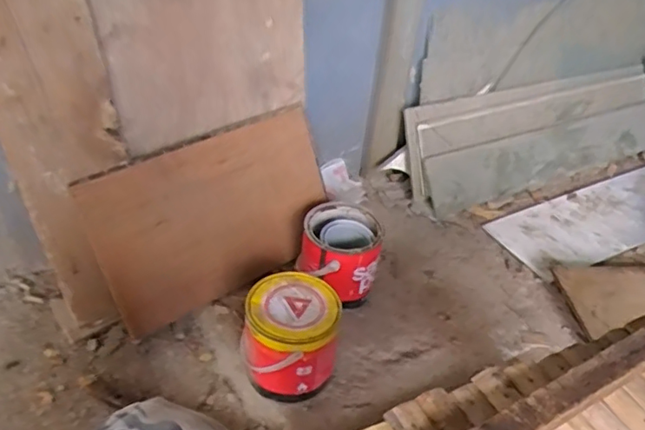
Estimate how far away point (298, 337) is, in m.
0.888
